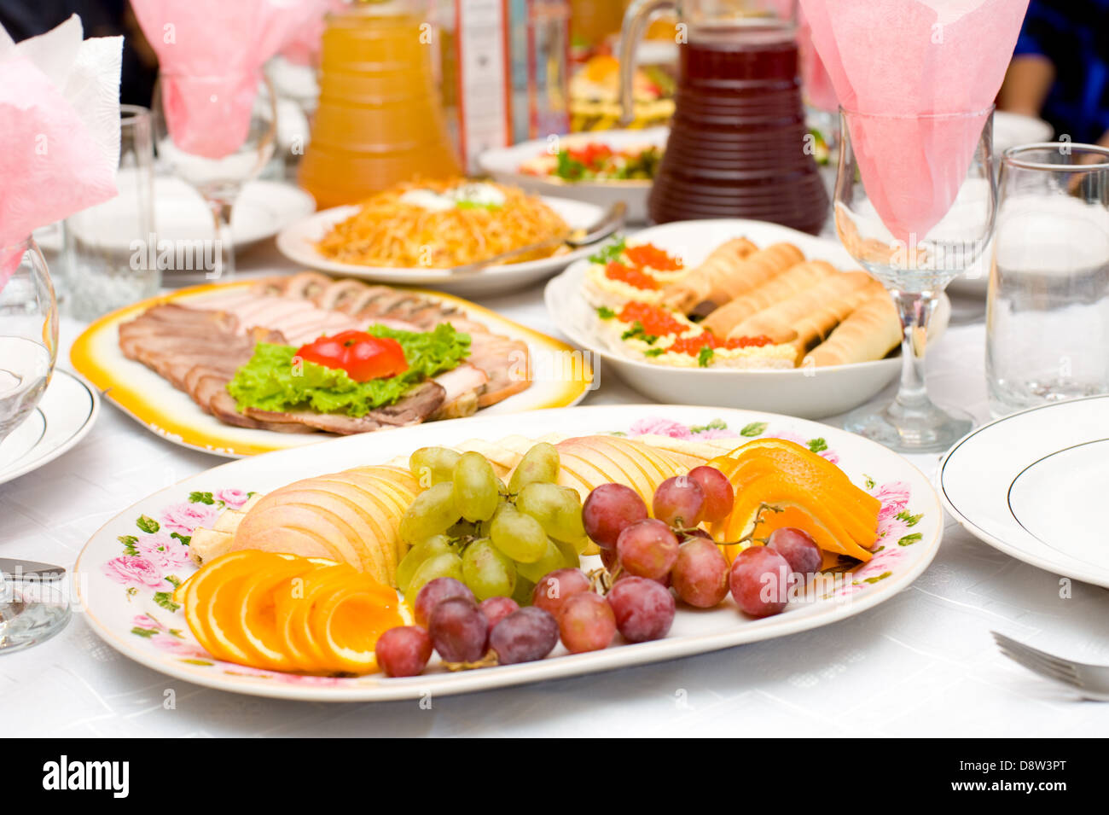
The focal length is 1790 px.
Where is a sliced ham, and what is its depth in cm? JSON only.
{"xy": [303, 322], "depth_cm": 105.6}
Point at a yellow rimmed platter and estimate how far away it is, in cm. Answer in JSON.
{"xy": [229, 439], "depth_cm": 90.8}
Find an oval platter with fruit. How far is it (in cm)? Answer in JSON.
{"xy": [508, 551], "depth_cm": 73.2}
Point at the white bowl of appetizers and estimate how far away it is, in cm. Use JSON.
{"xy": [724, 381], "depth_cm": 93.4}
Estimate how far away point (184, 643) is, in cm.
72.2
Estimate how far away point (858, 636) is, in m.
0.754
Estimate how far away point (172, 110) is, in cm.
113.1
